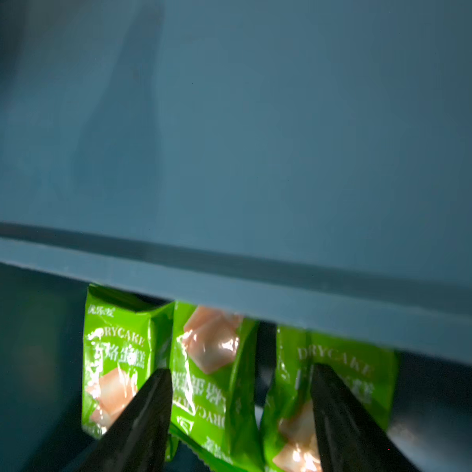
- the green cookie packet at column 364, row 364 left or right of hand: Right
